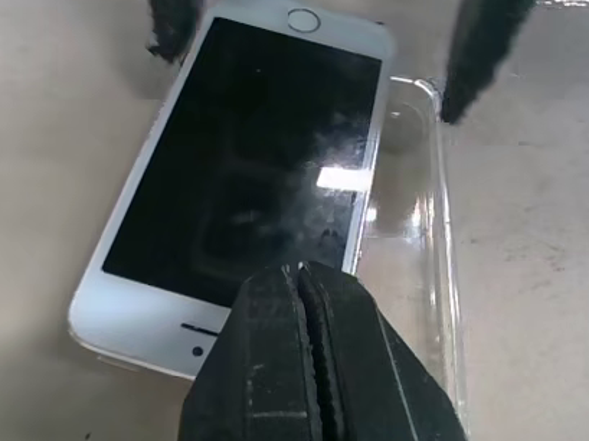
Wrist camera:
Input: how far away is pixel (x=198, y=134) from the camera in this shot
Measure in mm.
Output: Close to 131 mm.
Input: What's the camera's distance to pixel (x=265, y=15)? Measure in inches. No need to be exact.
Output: Its depth is about 6 in.
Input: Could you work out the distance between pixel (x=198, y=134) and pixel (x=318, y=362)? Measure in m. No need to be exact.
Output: Straight line: 0.08 m.
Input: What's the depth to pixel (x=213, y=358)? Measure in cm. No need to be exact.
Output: It's roughly 7 cm from the lens.
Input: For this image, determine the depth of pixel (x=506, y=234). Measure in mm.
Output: Pixel (x=506, y=234) sits about 153 mm away.
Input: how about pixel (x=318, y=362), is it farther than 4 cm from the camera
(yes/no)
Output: yes
